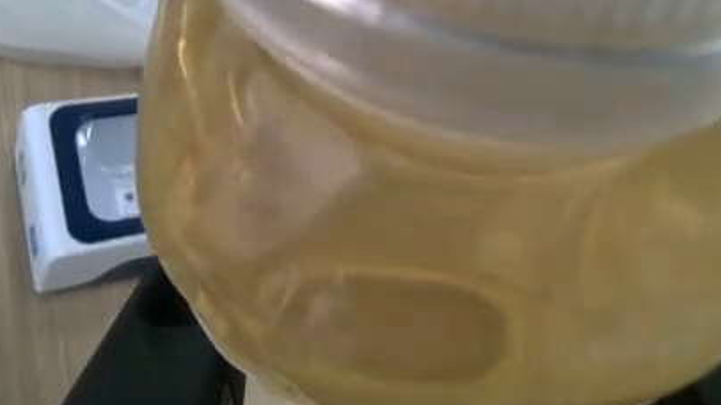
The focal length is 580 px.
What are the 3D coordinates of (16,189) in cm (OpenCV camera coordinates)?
(-20.5, -0.8, 34.4)

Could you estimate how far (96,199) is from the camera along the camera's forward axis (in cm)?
30.3

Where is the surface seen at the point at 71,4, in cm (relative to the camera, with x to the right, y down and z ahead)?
(-17.5, -12.0, 34.6)

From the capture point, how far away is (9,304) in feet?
1.039

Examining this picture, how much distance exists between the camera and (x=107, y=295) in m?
0.343

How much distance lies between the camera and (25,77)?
377mm

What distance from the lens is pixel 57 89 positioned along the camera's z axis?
38.3 cm

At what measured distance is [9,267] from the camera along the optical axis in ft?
1.065

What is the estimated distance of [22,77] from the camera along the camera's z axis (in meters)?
0.375

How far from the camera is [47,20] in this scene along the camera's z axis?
0.345m

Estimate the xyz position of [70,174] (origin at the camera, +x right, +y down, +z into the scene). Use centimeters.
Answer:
(-15.2, -1.5, 30.2)

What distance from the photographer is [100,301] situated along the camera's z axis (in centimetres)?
33.9
